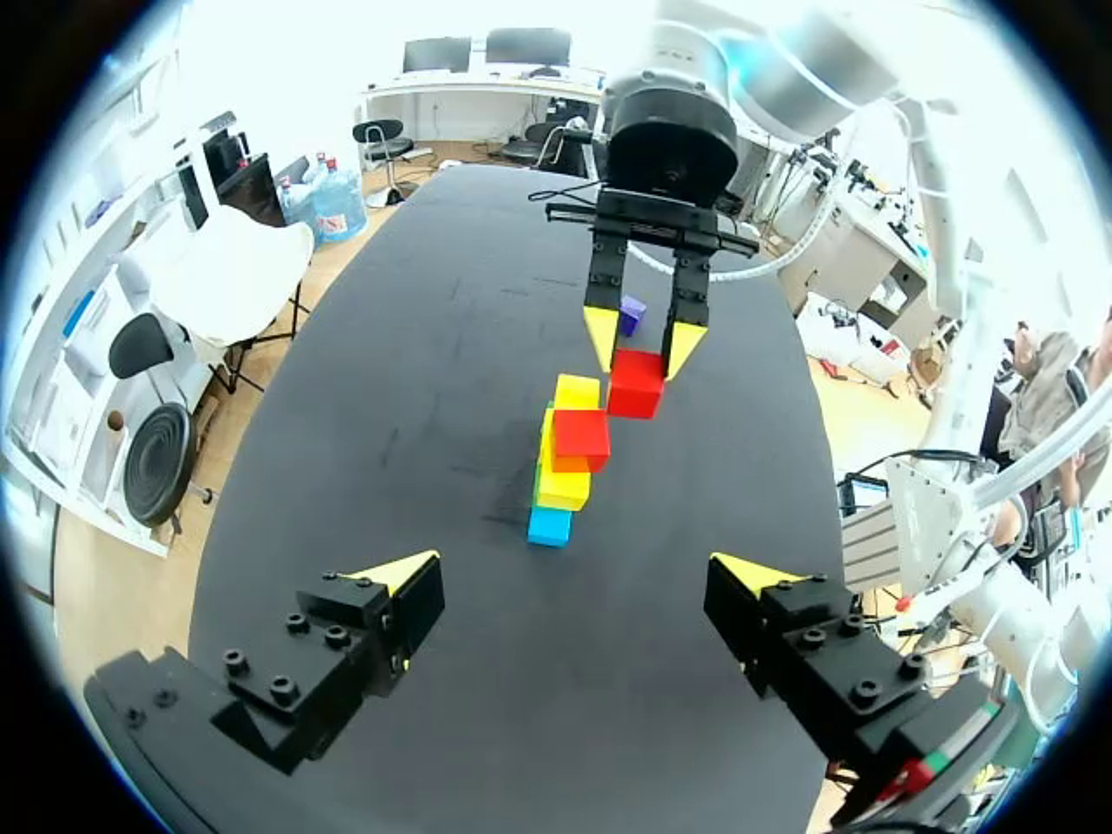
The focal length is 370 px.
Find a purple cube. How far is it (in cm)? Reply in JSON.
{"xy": [631, 313], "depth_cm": 39.3}
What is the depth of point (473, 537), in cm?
28.4
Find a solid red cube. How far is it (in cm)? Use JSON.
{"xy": [635, 372], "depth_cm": 21.3}
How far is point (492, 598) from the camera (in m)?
0.26
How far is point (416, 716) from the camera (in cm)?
20.1
